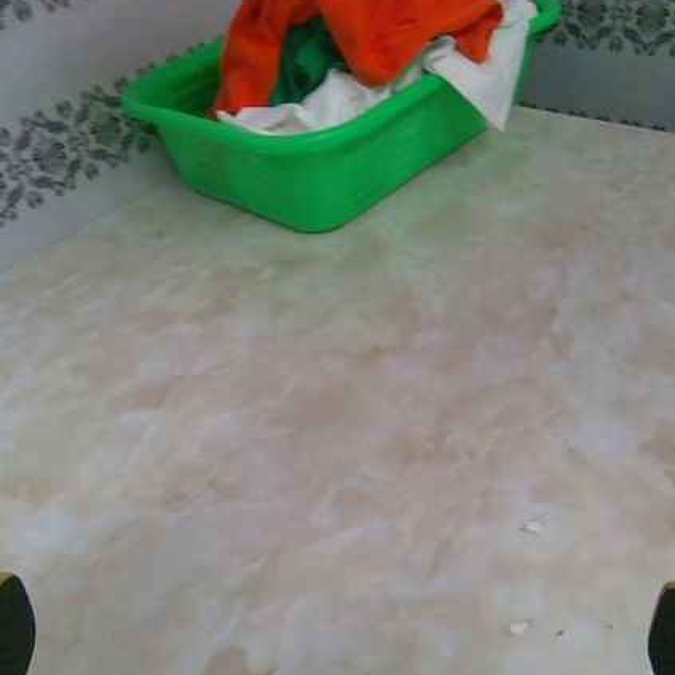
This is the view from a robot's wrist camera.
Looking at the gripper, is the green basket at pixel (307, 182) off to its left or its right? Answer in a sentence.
The answer is left.
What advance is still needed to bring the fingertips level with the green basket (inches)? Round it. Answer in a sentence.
It's 16 in.
